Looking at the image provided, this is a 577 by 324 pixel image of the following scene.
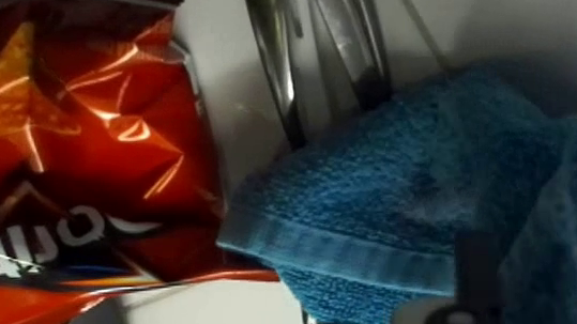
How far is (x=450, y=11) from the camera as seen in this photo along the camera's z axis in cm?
23.9

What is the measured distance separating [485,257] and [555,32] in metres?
0.11

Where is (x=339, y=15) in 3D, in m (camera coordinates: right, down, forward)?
(0.016, -0.046, 0.247)

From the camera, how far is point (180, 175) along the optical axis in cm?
29.1

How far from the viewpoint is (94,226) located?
0.927 feet

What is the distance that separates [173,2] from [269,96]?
47 mm

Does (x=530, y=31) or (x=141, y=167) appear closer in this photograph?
(x=530, y=31)

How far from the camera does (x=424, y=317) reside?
0.445ft

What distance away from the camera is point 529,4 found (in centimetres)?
22.7

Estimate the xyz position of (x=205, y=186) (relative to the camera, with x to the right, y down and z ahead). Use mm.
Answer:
(-29, 9, 297)

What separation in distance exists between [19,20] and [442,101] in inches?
5.44

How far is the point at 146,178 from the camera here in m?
0.29

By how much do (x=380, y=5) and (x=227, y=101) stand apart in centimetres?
7.2

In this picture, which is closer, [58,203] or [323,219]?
[323,219]

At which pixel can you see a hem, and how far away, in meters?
(340, 256), 0.229 meters

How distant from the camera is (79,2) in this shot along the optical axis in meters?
0.27

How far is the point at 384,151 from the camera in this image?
23.1cm
